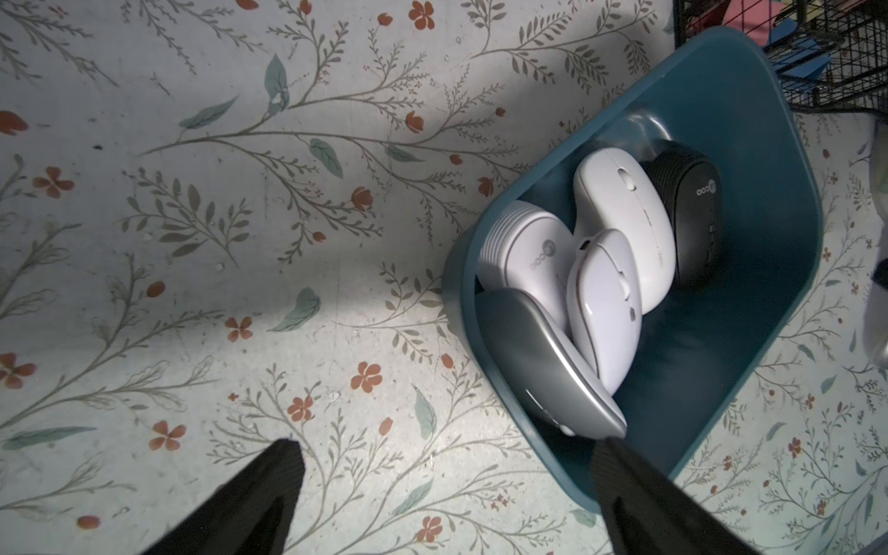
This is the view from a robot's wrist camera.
Along the hand's up/down axis, how far is the dark teal storage box at x=707, y=99 from the gripper's pointing line?
up by 3.7 inches

the 3d offset from hand to the small white mouse at x=618, y=199 in hand frame
right by 4.3 inches, up by 1.6 inches, forward by 5.2 inches

Align with the dark teal storage box at x=707, y=99: left or right?
right

Work out how far the dark teal storage box at x=707, y=99 is from the camera's viewpoint.
~8.2 inches

